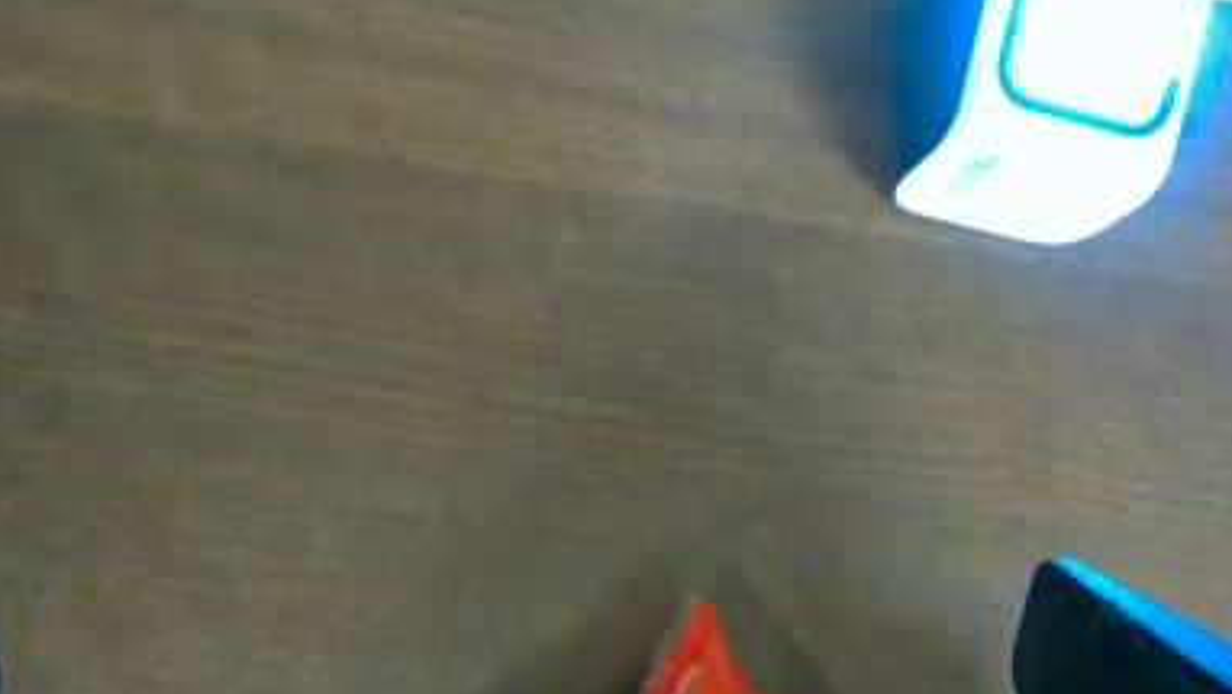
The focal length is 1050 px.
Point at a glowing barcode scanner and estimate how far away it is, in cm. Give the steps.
Location: (1072, 1)
Opposite edges: (931, 26), (1188, 90)
Size in pixels = √((1188 - 931)² + (90 - 26)²) = 265 px
True size ≈ 9.8 cm
Depth = focal length · true size / size in pixels = 1050 · 9.8 / 265 = 38.8 cm
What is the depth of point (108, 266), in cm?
36.9
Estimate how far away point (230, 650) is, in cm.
34.4
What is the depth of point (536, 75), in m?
0.420
